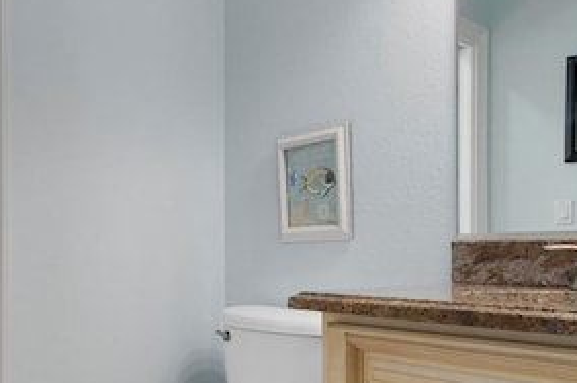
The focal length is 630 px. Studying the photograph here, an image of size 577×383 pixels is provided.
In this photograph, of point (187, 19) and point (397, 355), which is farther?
point (187, 19)

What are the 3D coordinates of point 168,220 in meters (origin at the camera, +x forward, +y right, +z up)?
(2.01, -0.39, -0.09)

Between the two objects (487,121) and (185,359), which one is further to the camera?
(185,359)

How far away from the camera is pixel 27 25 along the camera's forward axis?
1.69 meters

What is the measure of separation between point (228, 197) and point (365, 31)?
27.7 inches

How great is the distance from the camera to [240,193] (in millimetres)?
2127

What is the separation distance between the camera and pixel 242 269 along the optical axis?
6.89ft

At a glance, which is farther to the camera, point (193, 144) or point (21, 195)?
point (193, 144)

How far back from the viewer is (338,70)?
1.86 metres

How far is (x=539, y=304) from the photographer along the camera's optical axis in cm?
97

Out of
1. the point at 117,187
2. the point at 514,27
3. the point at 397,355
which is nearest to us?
the point at 397,355

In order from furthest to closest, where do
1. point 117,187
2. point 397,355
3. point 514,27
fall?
point 117,187, point 514,27, point 397,355

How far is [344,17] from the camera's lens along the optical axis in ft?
6.09

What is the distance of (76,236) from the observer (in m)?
1.77

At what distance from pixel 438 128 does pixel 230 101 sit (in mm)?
793

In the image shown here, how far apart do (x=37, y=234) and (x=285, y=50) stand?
936 mm

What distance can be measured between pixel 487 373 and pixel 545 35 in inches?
35.2

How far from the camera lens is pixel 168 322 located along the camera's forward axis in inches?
78.5

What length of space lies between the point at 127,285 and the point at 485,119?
1.09m

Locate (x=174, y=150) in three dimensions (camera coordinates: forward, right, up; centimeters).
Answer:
(205, -38, 13)

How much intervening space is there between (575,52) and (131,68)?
1.18m

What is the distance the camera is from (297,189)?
6.30 ft

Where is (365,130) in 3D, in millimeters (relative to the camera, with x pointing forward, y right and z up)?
(1784, 193, 160)
